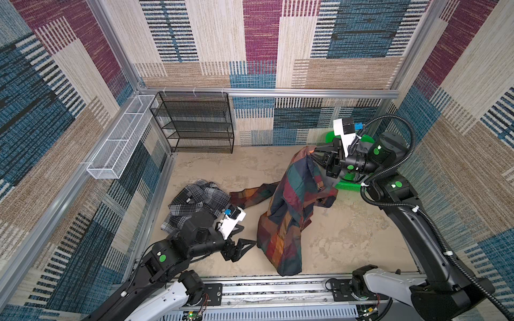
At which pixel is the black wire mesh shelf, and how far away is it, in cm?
(190, 122), 113.1 cm
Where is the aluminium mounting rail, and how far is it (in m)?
(342, 294), 0.742 m
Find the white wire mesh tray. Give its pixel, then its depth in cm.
(111, 160), 71.7 cm
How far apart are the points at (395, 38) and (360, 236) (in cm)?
83.7
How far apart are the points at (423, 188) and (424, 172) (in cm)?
6.5
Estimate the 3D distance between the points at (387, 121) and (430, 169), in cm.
36.1
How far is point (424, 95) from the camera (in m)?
0.81
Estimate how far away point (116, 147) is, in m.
0.76
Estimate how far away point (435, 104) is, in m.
0.76
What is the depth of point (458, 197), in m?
0.68
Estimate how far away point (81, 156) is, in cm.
65.1
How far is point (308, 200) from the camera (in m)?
0.71
